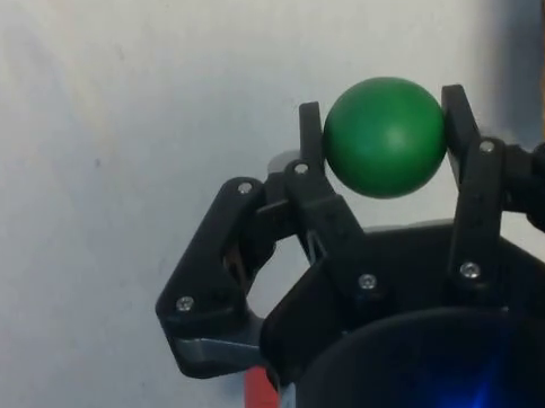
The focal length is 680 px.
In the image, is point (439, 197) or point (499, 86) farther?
point (439, 197)

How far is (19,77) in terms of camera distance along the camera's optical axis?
1.339 feet

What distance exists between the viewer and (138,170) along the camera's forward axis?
1.440 ft

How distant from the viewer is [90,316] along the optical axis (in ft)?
1.600

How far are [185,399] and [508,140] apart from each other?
30.3cm

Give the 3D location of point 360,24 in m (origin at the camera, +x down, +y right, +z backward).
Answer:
(-0.105, 0.052, -0.404)

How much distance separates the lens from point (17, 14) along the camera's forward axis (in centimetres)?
39.2

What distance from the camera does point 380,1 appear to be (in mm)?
399

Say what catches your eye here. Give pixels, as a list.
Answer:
- ball (385, 138)

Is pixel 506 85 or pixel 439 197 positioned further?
pixel 439 197

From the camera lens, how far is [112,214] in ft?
1.484

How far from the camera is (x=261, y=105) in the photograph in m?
0.423

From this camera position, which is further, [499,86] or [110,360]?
[110,360]

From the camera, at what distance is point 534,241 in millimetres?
479

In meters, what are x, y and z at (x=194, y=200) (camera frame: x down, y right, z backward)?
(-0.003, -0.051, -0.450)

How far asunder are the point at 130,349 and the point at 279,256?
0.433ft

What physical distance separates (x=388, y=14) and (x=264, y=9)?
7.2 cm

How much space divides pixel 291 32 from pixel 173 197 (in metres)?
0.130
